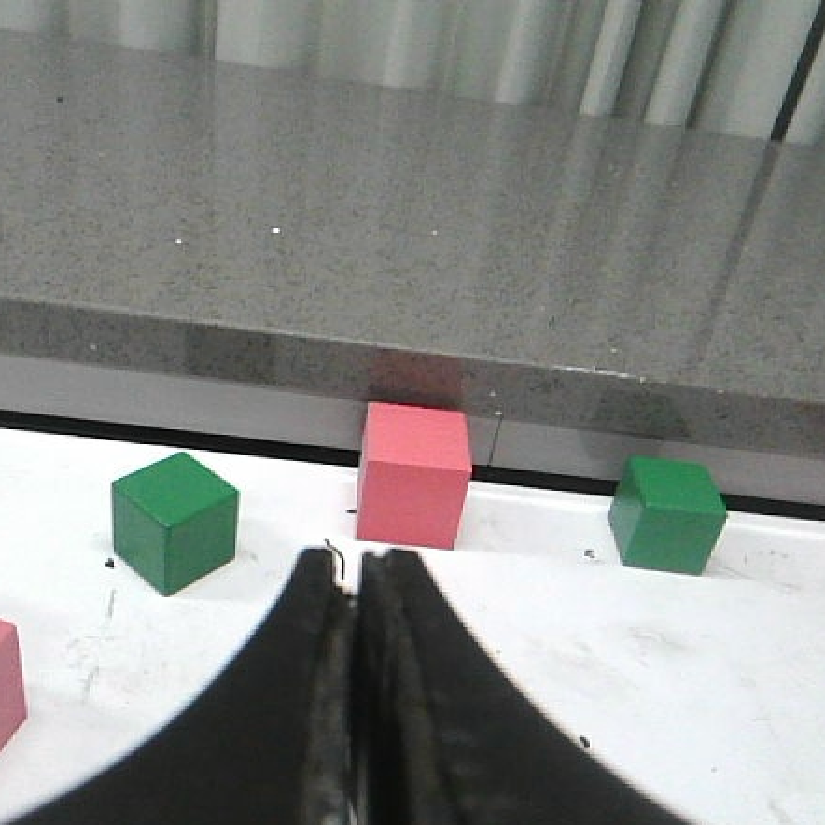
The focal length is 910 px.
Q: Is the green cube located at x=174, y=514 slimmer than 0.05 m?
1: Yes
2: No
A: 2
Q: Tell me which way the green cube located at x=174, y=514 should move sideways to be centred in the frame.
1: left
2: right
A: 2
